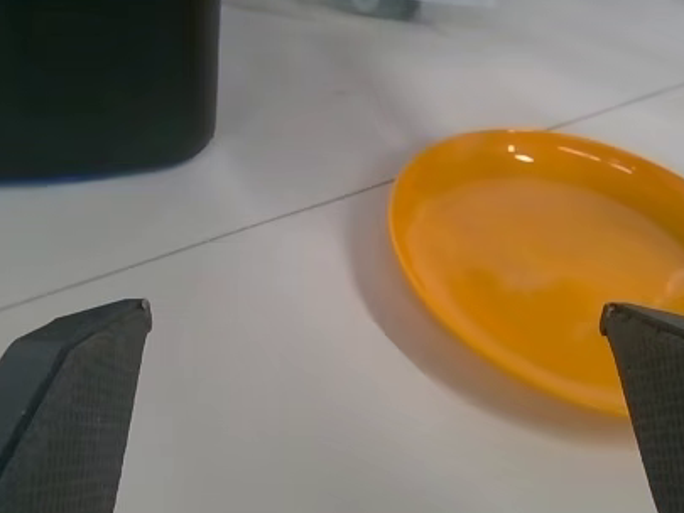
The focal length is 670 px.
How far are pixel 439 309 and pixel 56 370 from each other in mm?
217

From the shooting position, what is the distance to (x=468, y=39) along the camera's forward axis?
1.725ft

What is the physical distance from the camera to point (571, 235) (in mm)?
354

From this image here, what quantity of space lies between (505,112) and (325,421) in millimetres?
281

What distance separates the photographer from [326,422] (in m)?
0.25

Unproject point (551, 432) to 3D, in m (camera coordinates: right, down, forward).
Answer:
(0.082, 0.069, 0.261)

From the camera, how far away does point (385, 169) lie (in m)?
0.38

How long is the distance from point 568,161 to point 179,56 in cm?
22.3

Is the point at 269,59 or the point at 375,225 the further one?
the point at 269,59

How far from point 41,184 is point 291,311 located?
148 mm

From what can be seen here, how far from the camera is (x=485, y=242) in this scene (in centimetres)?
33.8

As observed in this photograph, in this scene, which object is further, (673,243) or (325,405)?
(673,243)

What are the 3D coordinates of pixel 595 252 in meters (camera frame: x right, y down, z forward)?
(0.130, -0.002, 0.347)

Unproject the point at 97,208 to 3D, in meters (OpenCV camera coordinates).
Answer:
(-0.120, -0.024, 0.322)

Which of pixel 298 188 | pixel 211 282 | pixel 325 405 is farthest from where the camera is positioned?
pixel 298 188

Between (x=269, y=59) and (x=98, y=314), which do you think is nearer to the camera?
(x=98, y=314)

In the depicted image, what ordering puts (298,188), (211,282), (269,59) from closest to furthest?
(211,282) < (298,188) < (269,59)

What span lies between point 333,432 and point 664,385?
172 millimetres

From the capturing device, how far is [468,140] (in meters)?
0.38

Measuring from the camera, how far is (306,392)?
25.8 centimetres

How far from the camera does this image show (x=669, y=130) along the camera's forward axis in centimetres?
46.5

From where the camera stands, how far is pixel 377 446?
0.803ft
